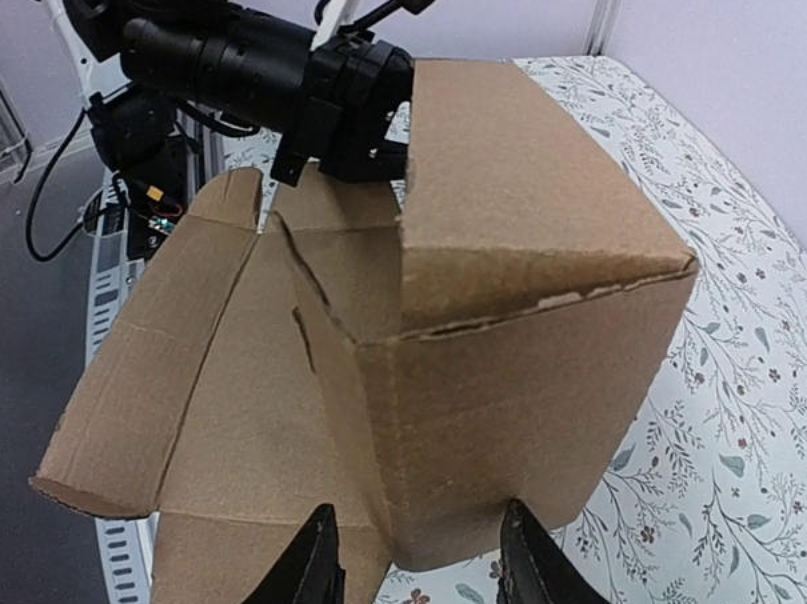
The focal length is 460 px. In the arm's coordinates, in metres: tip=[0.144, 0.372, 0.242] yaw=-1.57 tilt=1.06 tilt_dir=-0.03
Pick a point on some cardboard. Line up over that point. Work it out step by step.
Cardboard: at (488, 331)
Where the gripper would land: (418, 522)
Gap right in the picture ~ 0.009 m
Gap up in the picture ~ 0.020 m
Picture right, in the arm's axes = (cos(yaw), sin(yaw)) = (cos(-1.57), sin(-1.57)) = (0.001, -1.000)
Picture up, in the arm's axes = (-sin(yaw), cos(yaw)) = (1.000, 0.001)
Move = gap right * picture right + gap up * picture up = 0.009 * (0.001, -1.000) + 0.020 * (1.000, 0.001) = (0.020, -0.009) m
New position = tip + move = (0.144, 0.372) + (0.020, -0.009) = (0.164, 0.363) m
Distance to move = sqrt(0.020**2 + (-0.009)**2) = 0.022 m
Lined up before moving (within 0.02 m)? 0.022 >= 0.02, so no
